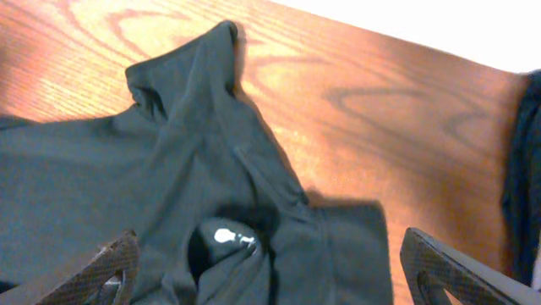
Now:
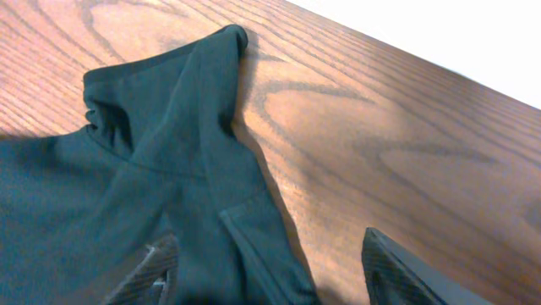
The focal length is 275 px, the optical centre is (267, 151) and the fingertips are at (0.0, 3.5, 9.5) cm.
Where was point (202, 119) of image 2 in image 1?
[213, 90]
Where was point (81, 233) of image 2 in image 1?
[141, 176]
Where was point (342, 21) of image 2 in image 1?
[304, 8]
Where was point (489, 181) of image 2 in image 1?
[418, 109]
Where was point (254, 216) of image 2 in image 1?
[257, 149]
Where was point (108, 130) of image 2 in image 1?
[149, 105]
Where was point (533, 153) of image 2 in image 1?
[448, 86]
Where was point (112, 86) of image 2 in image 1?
[146, 76]
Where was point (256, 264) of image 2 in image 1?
[261, 180]
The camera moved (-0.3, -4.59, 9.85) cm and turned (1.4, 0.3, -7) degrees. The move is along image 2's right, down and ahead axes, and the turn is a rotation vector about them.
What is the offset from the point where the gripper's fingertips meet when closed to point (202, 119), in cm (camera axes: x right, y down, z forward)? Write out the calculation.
In image 1: (213, 90)
Lens distortion: small
Without the rotation = (213, 90) rotated by (-1.4, -0.3, 7) degrees = (219, 91)
Shift in y = 91 - 119 = -28 px
Pixels from centre = 91 - 151 = -60 px
Depth = (focal length × move down - pixels from centre × move ahead) / shift = (275 × (-4.59) - (-60) × 9.85) / (-28) = (-1262.25 - (-591)) / (-28) = -671.25 / (-28) = 24.0 cm
Right of the camera = (x - centre x) × depth / focal length = (202 - 267) × 24.0 / 275 = -5.7 cm
Down from the camera = (y - centre y) × depth / focal length = (119 - 151) × 24.0 / 275 = -2.8 cm
From the fingertips = (right, down, depth) - fingertips = (-5.7, -2.8, 24.0) - (0.0, 3.5, 9.5) = (-5.7, -6.3, 14.5) cm
Between the fingers? no
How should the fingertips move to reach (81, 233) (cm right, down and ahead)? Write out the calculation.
In image 1: (141, 176)
Lens distortion: small
Without the rotation = (141, 176) rotated by (-1.4, -0.3, 7) degrees = (136, 167)
Shift in y = 167 - 233 = -66 px
Pixels from centre = 167 - 151 = 16 px
Depth = (focal length × move down - pixels from centre × move ahead) / shift = (275 × (-4.59) - 16 × 9.85) / (-66) = (-1262.25 - 157.6) / (-66) = -1419.85 / (-66) = 21.5 cm
Right of the camera ≈ -14.7 cm
Down from the camera ≈ 6.5 cm
From the fingertips = (right, down, depth) - fingertips = (-14.7, 6.5, 21.5) - (0.0, 3.5, 9.5) = (-14.7, 3.0, 12.0) cm
Between the fingers? no
